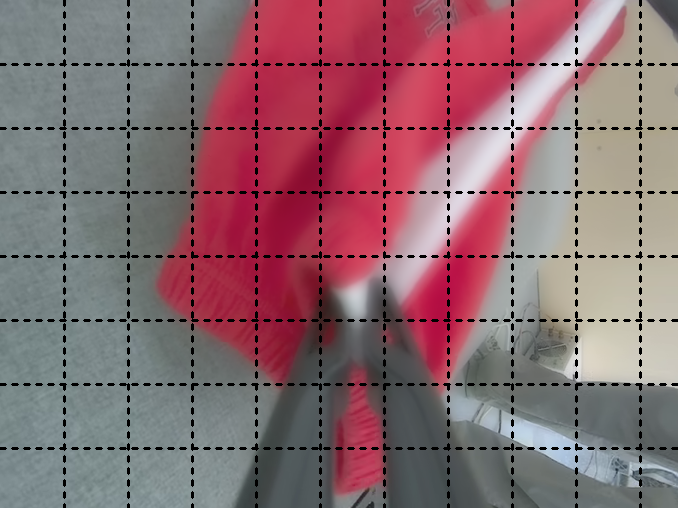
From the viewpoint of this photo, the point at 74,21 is 0.124m away.
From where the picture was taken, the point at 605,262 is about 1.370m away.
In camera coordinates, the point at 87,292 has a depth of 0.134m.
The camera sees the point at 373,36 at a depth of 0.207m.
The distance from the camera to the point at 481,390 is 1.047m.
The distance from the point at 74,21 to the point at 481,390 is 1.100m.
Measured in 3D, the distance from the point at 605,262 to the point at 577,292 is 0.161m.
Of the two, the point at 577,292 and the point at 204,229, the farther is the point at 577,292.
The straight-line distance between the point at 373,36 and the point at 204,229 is 0.135m.
